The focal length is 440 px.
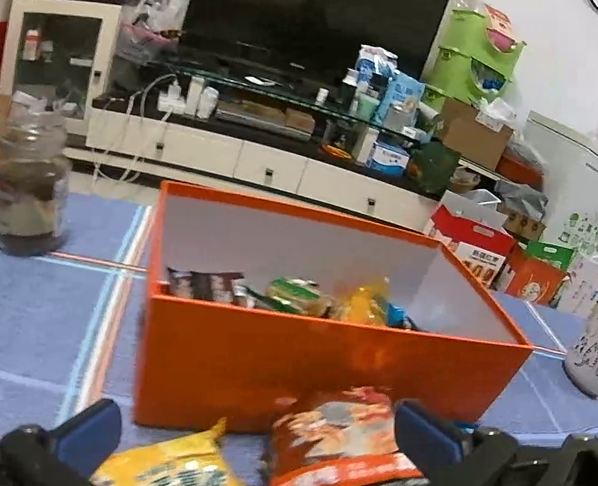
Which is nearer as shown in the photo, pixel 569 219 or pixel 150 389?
pixel 150 389

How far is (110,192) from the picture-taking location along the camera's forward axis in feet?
4.654

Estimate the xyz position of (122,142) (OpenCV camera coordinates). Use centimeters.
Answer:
(-62.5, -37.5, 145.6)

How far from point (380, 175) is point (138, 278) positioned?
4.427ft

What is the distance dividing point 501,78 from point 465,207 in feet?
2.444

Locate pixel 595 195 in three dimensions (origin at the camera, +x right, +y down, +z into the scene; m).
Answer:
(1.412, -0.271, 1.722)

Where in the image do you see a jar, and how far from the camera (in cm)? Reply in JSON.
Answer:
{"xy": [31, 191], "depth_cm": 33.8}

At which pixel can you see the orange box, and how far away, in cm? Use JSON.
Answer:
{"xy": [308, 366], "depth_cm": 25.1}

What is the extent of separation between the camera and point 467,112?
1668 millimetres

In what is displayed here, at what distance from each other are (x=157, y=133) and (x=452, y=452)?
1530 mm

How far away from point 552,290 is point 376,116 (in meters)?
1.082

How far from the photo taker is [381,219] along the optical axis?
66.62 inches

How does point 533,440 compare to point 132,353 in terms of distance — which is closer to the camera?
point 132,353

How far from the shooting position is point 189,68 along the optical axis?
1505mm

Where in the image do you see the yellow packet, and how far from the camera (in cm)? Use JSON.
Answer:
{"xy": [174, 481], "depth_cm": 18.2}

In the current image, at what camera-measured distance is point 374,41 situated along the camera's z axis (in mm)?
1670

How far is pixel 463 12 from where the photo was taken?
1.755 m

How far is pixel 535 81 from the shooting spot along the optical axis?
6.629 feet

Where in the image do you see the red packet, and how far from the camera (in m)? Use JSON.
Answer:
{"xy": [338, 454], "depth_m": 0.186}

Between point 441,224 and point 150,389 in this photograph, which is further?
point 441,224

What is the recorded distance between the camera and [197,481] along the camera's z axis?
184mm
